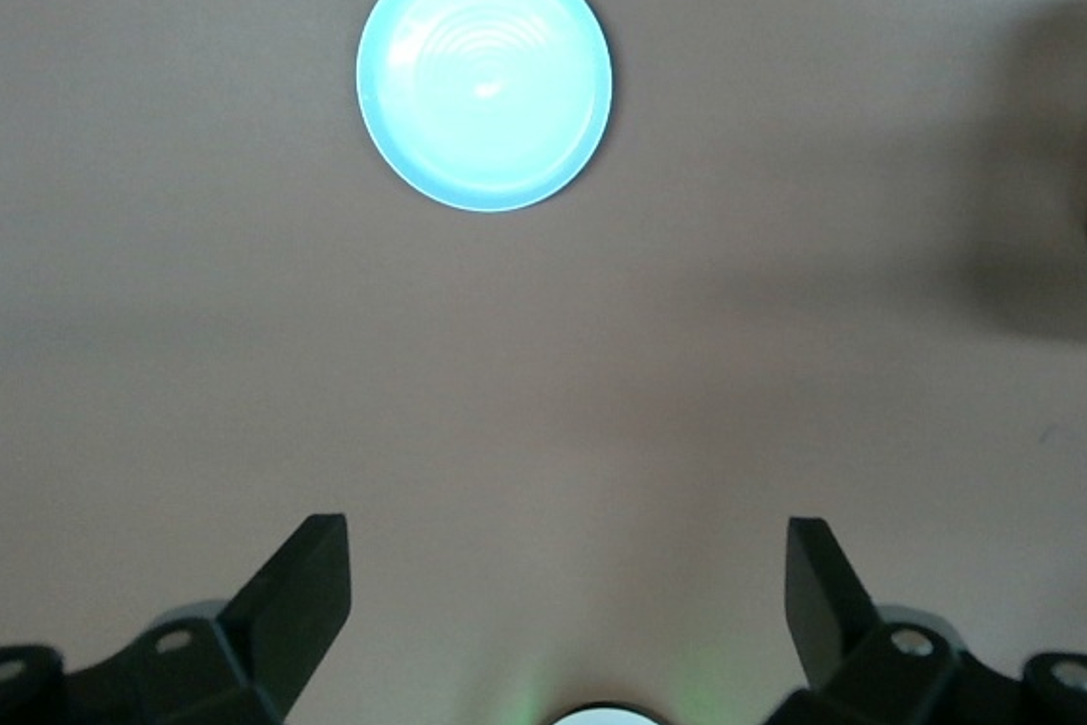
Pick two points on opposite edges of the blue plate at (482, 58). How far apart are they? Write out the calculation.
Actual span ≈ 18.6 cm
Edge pixels: (357, 78), (610, 78)
Span in pixels = 610 − 357 = 253 px
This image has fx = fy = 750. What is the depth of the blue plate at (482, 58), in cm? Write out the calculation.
Depth = focal length × actual span / span in pixels = 750 × 18.6 / 253 = 55.1 cm
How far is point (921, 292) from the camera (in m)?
0.581
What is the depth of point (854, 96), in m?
0.547
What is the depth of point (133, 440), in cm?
64.4
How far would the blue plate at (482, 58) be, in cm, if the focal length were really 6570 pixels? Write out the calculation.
Depth = focal length × actual span / span in pixels = 6570 × 18.6 / 253 = 483.0 cm
